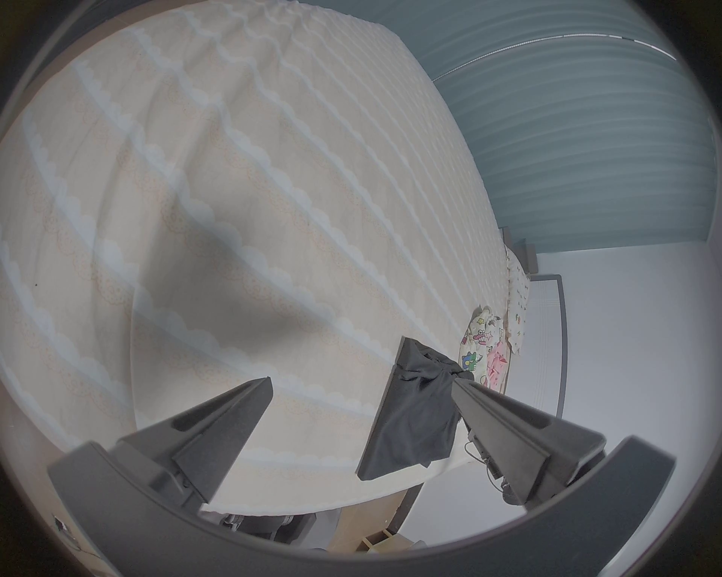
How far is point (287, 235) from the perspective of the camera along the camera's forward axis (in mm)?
169

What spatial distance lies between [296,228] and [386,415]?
25.7cm

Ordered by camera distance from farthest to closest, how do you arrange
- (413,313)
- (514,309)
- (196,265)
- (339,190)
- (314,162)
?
(514,309)
(413,313)
(339,190)
(314,162)
(196,265)

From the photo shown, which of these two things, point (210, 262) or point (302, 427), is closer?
point (210, 262)

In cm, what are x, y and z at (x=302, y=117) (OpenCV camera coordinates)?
(-6.7, -20.1, 17.7)

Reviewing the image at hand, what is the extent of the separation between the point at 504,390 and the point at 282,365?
62.03 inches

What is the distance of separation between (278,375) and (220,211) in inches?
5.72

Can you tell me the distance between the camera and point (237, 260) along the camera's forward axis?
138mm

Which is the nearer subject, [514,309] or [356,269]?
[356,269]

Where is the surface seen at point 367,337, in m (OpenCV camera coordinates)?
(0.010, 0.061, 0.234)

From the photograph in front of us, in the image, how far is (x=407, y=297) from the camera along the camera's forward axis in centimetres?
29.7

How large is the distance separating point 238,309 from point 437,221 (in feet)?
1.317

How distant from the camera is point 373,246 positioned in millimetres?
247

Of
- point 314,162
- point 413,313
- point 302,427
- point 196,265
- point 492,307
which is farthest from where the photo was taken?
point 492,307

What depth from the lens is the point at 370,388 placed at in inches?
9.20

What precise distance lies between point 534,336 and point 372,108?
1683 mm

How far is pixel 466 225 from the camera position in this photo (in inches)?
21.78

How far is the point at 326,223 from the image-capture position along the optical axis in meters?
0.199

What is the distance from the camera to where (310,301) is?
183 mm

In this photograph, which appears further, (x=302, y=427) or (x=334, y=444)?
(x=334, y=444)

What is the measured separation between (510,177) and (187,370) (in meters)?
1.820

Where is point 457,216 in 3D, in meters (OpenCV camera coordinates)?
(0.273, -0.201, 0.495)

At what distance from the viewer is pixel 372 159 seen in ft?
0.839
